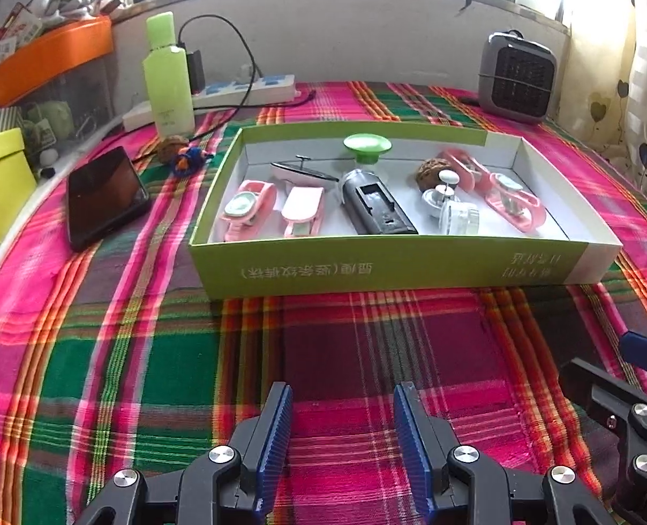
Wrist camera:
Comparing the green bottle at [168, 73] and the dark phone at [104, 196], the smaller distance from the camera belongs to the dark phone.
Comparing the shallow green-and-white box at [396, 265] and the grey heater at [519, 78], the smaller distance from the camera belongs to the shallow green-and-white box.
Comparing the point at [504, 60] and the point at [216, 249], the smaller distance from the camera belongs to the point at [216, 249].
Comparing the point at [449, 225] and the power strip at [239, 89], the smaller distance from the camera belongs to the point at [449, 225].
Comparing the point at [390, 390] and the point at [563, 185], the smaller distance from the camera belongs to the point at [390, 390].
